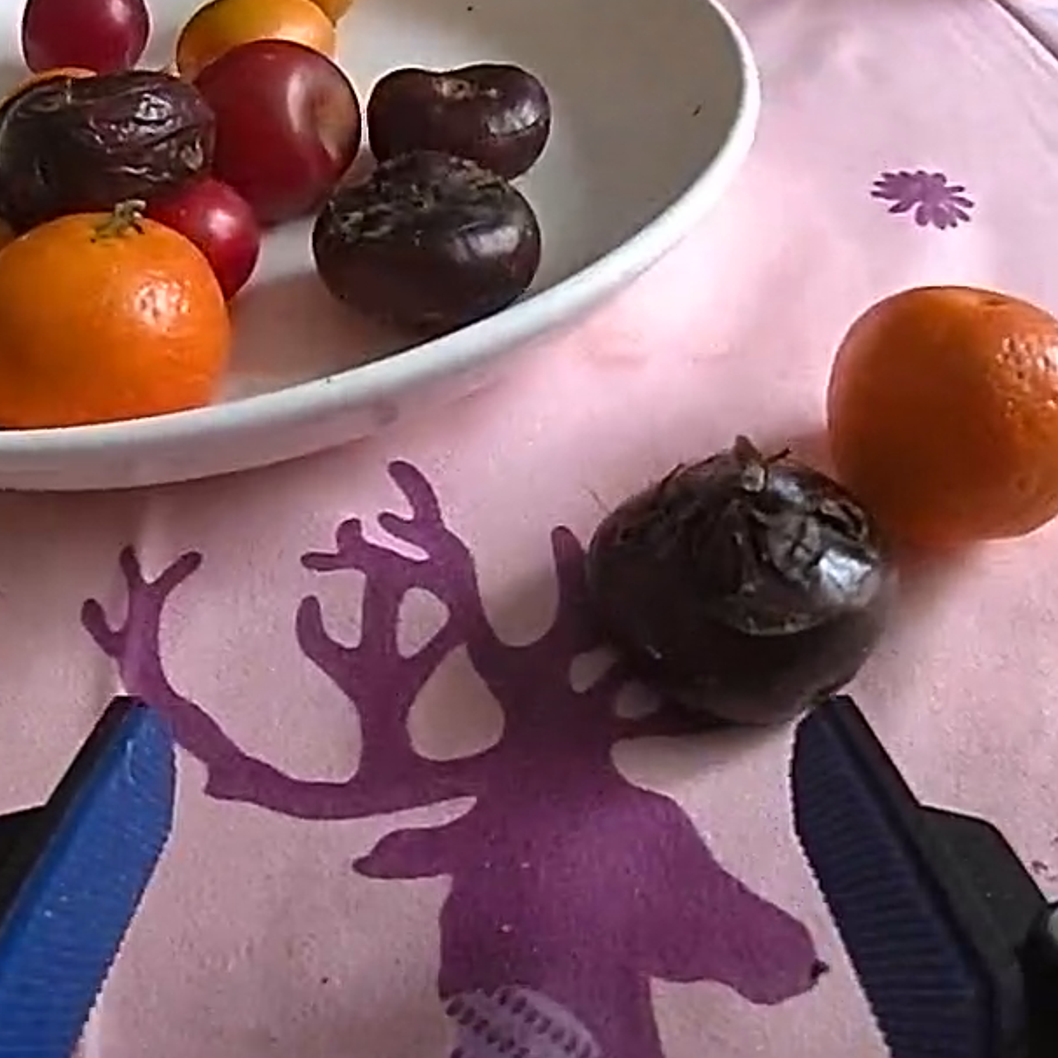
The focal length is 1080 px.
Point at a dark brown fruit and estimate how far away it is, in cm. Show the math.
Pixel: (489, 112)
Edges: (369, 100), (548, 127)
Apparent size = sqrt((548 - 369)**2 + (127 - 100)**2) = 181 px
True size ~ 4.1 cm
Depth = focal length * true size / apparent size = 1080 * 4.1 / 181 = 24.5 cm
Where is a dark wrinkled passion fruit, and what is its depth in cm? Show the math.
Pixel: (741, 585)
Edges: (631, 661), (862, 510)
Apparent size = sqrt((862 - 631)**2 + (661 - 510)**2) = 276 px
True size ~ 3.9 cm
Depth = focal length * true size / apparent size = 1080 * 3.9 / 276 = 15.3 cm
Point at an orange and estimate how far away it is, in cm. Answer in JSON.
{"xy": [964, 419], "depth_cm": 14.7}
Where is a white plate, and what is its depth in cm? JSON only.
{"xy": [645, 65], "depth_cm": 26.0}
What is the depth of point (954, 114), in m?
0.27
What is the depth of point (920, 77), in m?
0.29
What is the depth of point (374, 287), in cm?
19.0
